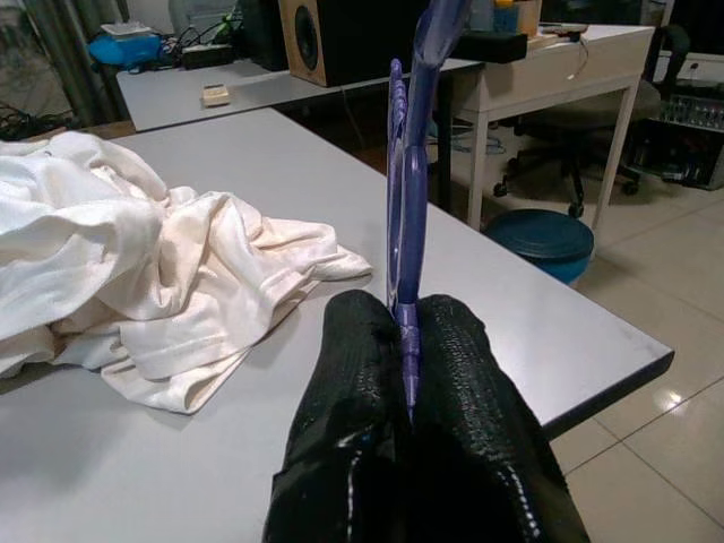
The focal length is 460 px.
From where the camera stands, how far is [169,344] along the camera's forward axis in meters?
0.248

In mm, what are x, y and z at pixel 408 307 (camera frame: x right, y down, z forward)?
(9, 7, 89)

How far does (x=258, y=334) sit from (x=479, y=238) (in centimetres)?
19.9

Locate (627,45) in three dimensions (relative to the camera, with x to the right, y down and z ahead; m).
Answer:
(0.637, -0.535, 1.097)

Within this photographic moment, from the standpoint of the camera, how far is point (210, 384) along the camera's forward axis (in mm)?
246

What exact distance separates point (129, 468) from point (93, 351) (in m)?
0.073

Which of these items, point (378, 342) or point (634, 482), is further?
point (634, 482)

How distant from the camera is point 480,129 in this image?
1.034 meters

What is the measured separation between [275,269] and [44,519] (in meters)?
0.155

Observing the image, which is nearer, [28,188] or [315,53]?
[28,188]

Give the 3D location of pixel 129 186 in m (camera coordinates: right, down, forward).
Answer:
(-0.177, -0.063, 0.351)

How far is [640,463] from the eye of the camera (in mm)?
900

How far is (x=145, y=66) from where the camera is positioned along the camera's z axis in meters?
1.302

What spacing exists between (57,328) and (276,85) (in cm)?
79.8

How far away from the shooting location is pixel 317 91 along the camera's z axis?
86.2cm

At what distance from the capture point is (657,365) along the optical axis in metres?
0.240

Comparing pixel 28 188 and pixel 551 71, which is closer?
pixel 28 188

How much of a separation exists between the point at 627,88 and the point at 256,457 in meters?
1.331

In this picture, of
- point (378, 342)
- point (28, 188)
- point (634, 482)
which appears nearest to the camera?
point (378, 342)

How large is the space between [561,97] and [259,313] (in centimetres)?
105.7

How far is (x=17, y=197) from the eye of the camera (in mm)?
277

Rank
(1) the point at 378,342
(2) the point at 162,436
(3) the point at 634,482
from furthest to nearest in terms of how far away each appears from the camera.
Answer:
(3) the point at 634,482
(2) the point at 162,436
(1) the point at 378,342

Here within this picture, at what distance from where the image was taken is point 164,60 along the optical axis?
4.255 ft
